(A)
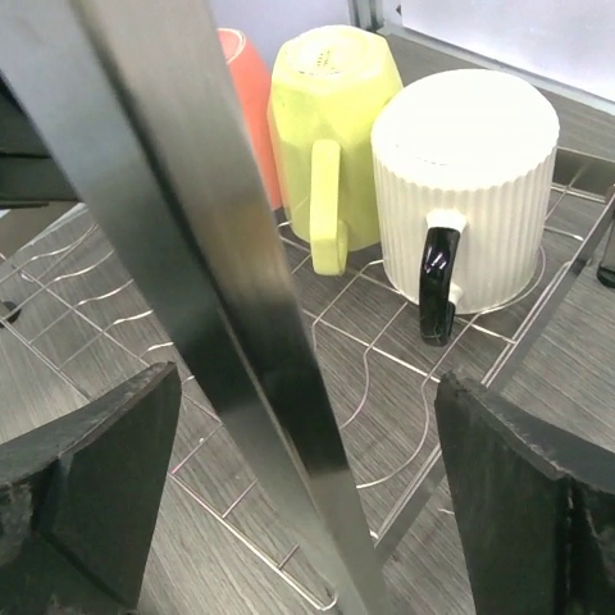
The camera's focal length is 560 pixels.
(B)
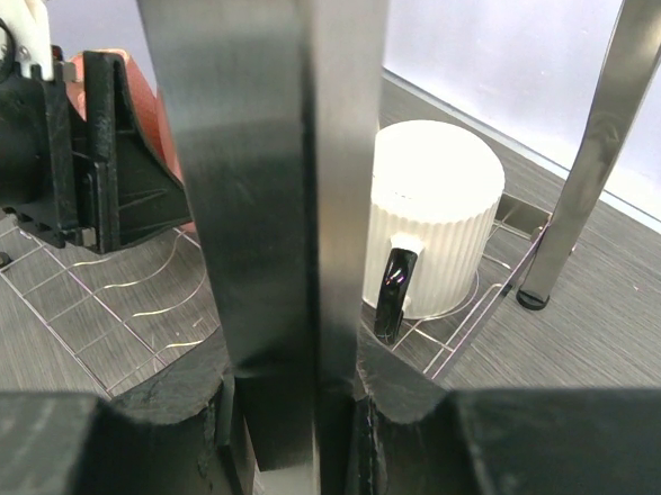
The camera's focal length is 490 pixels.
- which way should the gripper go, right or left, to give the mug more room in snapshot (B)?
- left
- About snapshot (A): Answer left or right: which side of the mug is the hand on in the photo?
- left
